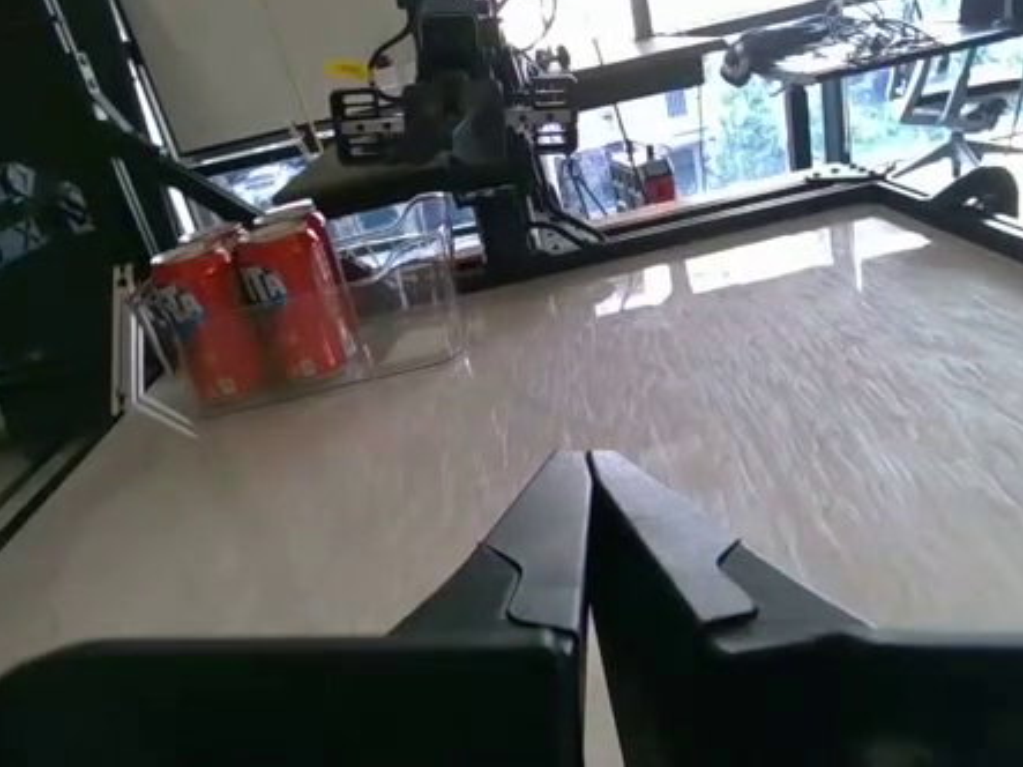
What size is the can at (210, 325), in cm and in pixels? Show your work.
Physical size ~ 12.5 cm
Endpoints: (182, 248), (237, 395)
Size in pixels = sqrt((237 - 182)**2 + (395 - 248)**2) = 157 px
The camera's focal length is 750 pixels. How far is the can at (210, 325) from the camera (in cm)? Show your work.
Depth = focal length * physical size / size in pixels = 750 * 12.5 / 157 = 59.7 cm
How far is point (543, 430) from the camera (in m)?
0.475
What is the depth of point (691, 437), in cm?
43.1
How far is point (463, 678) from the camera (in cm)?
3.4
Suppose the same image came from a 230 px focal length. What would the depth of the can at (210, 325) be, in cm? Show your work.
Depth = focal length * physical size / size in pixels = 230 * 12.5 / 157 = 18.3 cm
